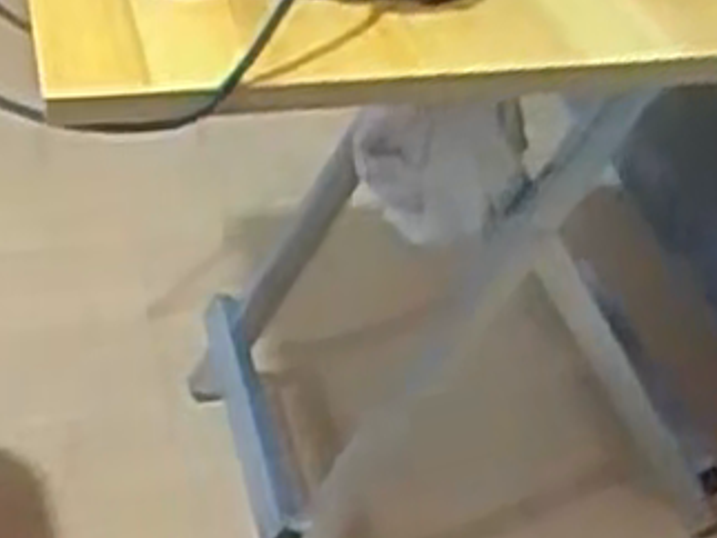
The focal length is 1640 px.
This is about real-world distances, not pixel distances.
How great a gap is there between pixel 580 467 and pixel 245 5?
621 millimetres

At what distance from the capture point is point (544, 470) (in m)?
1.340

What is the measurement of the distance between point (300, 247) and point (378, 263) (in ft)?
0.529

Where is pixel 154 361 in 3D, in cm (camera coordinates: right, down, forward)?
(-16.7, 7.5, 137.1)

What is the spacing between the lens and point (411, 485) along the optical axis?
51.31 inches

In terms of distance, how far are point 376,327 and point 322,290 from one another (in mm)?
59

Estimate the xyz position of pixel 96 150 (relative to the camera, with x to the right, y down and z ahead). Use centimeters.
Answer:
(-24.9, -11.4, 159.0)

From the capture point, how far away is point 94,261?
1.509 metres

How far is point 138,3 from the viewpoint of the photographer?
2.817ft

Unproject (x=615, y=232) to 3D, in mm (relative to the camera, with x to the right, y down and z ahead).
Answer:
(227, -32, 1436)

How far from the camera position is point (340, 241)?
1.450 m

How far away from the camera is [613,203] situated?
142.3 cm

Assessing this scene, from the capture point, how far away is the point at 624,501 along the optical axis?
1301mm

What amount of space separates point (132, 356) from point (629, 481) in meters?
0.423

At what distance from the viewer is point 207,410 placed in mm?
1369

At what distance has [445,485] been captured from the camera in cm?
130.5

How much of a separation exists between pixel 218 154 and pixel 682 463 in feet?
1.789
